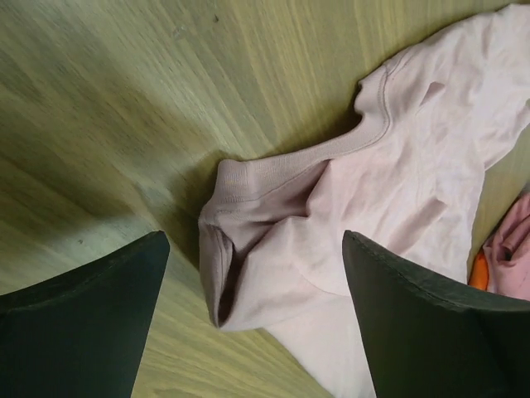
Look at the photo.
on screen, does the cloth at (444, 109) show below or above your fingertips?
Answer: above
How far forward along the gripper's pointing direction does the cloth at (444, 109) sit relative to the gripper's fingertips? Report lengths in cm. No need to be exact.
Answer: 15 cm
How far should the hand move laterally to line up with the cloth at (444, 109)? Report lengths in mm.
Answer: right: 158 mm
